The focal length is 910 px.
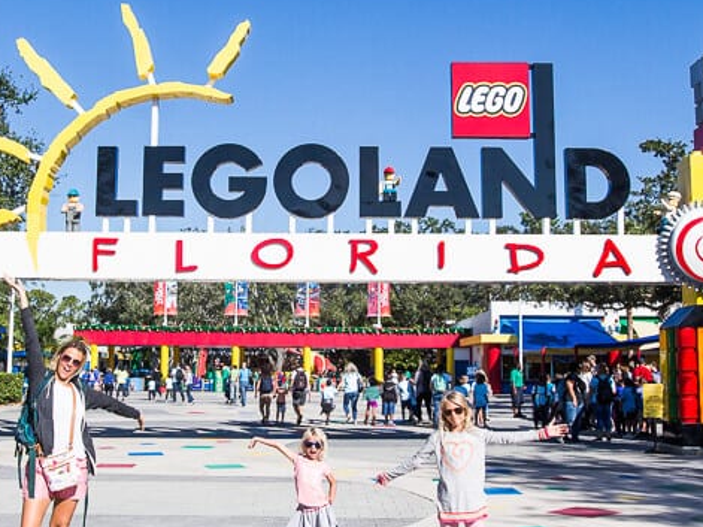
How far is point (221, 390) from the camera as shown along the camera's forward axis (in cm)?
5344

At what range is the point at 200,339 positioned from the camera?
42070 mm

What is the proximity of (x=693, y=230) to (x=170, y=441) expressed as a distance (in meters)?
11.6

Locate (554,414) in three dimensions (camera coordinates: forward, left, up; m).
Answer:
(23.02, -5.03, -3.75)

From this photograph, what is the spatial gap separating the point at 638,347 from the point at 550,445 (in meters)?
12.8

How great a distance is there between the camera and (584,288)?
4303cm

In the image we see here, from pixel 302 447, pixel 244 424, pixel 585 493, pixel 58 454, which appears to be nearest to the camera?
pixel 58 454

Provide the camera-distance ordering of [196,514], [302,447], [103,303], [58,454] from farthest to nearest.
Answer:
[103,303], [196,514], [302,447], [58,454]

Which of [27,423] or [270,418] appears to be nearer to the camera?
[27,423]

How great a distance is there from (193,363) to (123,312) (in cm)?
1152

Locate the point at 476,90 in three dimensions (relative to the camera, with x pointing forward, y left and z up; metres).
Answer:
(20.65, -2.78, 3.87)

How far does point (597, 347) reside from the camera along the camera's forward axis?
34.9 meters

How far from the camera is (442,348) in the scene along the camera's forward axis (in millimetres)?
44461

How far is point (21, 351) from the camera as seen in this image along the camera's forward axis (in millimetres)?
60998

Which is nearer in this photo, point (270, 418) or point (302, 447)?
point (302, 447)

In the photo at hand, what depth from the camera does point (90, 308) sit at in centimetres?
7585

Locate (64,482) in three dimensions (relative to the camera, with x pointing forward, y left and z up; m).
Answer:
(5.79, 1.86, -1.43)

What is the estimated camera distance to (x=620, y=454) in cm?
1803

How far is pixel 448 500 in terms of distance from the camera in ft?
20.1

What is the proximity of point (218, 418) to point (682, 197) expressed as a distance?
1590 cm

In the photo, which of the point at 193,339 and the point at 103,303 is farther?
the point at 103,303

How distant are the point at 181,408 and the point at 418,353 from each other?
3599 cm

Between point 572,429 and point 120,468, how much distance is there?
33.0 ft
